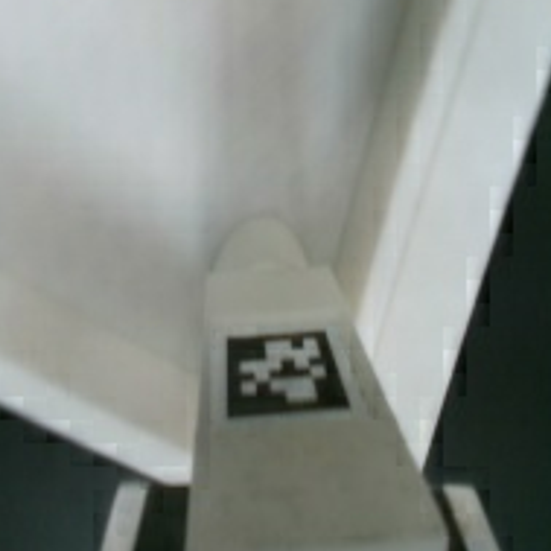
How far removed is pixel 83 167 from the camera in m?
0.13

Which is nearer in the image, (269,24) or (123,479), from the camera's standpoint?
(269,24)

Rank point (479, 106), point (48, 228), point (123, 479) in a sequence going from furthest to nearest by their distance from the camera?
point (123, 479) > point (48, 228) > point (479, 106)

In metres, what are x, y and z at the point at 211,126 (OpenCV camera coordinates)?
(-0.018, -0.024, 0.131)

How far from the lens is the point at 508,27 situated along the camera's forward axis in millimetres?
107

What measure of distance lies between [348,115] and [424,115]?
0.03 m

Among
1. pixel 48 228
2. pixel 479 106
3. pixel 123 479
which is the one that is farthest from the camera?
pixel 123 479

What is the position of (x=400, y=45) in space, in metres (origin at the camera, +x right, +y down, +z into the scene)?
(0.034, -0.036, 0.128)

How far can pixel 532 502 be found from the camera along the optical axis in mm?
167

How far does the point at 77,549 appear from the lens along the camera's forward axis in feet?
0.51

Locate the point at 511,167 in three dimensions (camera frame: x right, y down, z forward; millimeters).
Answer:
(57, -15, 113)

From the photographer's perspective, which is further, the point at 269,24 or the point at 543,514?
the point at 543,514

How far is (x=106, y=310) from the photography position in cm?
13.8

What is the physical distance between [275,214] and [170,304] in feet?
0.12

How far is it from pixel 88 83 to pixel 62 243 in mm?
28

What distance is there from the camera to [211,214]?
13.6 centimetres

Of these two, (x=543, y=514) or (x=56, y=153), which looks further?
(x=543, y=514)

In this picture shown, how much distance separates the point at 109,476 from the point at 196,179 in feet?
0.21

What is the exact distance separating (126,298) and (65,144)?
1.18 inches

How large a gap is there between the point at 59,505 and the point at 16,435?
1.9 cm

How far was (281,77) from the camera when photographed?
0.13 metres

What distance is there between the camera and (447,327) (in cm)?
11.9

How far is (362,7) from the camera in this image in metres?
0.13
